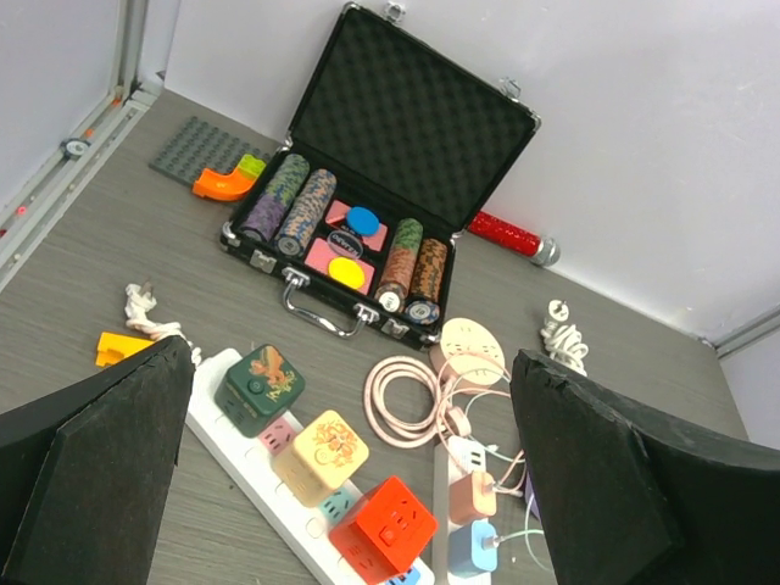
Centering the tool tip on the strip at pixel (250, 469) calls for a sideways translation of 9.9 centimetres to the left.
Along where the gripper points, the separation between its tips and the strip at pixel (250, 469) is 10.2 centimetres.
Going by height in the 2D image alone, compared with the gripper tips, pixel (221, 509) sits lower.
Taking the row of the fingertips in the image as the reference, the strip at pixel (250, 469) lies below it.
